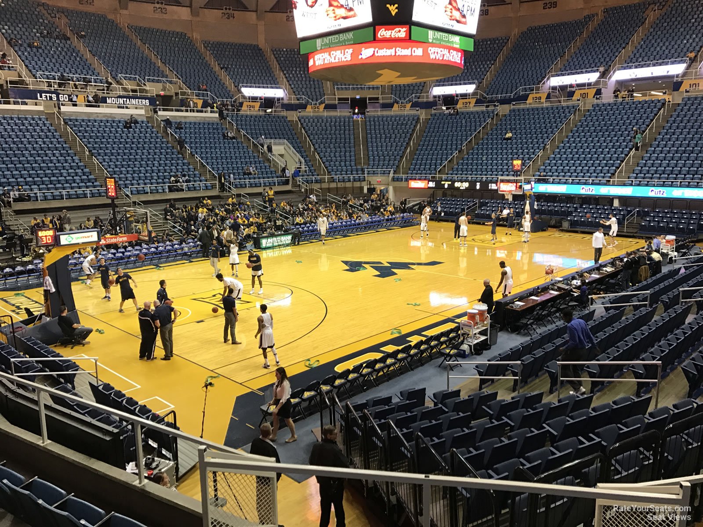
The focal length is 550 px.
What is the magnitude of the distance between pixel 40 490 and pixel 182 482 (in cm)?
250

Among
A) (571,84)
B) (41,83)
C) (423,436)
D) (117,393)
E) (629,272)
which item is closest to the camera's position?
(423,436)

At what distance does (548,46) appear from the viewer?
44375 mm

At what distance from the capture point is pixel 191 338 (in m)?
13.9

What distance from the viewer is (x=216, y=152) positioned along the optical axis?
35594 mm

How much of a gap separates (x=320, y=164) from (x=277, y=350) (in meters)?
29.3

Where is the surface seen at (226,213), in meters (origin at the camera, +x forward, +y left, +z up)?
(29.20, 6.62, 2.64)

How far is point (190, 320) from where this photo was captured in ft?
50.8

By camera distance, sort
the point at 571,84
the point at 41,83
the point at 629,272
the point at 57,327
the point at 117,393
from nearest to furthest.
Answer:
the point at 117,393
the point at 57,327
the point at 629,272
the point at 41,83
the point at 571,84

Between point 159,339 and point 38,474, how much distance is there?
311 inches

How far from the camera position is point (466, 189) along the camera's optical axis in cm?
3600

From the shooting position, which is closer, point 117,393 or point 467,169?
point 117,393

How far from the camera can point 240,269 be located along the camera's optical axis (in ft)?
72.6

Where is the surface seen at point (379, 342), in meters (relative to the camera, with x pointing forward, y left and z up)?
(13.46, -0.69, -1.94)

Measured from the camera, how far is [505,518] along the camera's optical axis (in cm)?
544

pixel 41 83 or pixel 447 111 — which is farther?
pixel 447 111

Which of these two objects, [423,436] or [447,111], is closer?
[423,436]

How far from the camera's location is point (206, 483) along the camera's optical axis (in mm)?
4207

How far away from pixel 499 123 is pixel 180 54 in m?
25.4

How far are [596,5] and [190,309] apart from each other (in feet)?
142

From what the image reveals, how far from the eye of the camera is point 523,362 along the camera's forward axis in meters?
10.2

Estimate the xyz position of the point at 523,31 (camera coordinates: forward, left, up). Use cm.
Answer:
(4712, -1466, 1985)

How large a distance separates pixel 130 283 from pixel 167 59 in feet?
96.0
